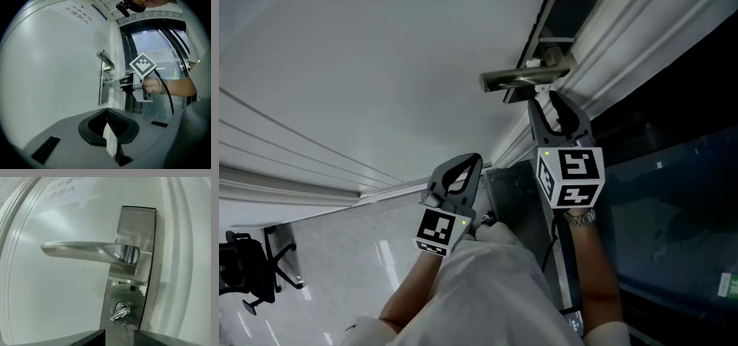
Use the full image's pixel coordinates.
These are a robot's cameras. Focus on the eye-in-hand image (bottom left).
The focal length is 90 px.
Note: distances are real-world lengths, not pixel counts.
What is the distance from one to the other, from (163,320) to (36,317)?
0.967 feet

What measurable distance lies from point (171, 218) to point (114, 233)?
0.332ft

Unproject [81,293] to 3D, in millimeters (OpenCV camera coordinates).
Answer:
(-48, 58, 160)

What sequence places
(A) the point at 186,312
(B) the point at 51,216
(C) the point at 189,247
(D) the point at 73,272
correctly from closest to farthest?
(A) the point at 186,312
(C) the point at 189,247
(D) the point at 73,272
(B) the point at 51,216

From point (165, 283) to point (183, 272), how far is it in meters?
0.030

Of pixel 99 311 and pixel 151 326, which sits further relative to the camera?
pixel 99 311

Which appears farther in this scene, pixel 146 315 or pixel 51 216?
pixel 51 216

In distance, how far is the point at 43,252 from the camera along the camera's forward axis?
228 mm

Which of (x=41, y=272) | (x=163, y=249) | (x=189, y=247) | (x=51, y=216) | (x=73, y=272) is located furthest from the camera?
(x=51, y=216)

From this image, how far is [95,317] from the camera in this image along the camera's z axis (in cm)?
13.9

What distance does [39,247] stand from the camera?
0.240 meters

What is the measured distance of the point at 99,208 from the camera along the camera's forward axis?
0.206 metres

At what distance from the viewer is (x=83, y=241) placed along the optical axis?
0.103 m

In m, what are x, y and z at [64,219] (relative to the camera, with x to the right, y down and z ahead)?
(-0.106, -0.114, 0.234)

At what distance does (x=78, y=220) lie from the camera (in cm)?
21.5

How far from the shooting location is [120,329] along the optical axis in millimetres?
111

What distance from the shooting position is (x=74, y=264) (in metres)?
0.183

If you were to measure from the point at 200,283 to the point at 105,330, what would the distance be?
0.523 ft

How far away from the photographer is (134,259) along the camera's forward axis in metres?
0.089

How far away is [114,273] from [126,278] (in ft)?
0.065

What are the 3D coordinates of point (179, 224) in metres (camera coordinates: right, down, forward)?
(0.108, -0.065, 0.113)

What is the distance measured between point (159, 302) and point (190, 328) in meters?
0.056

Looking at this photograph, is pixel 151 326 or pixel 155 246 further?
pixel 155 246
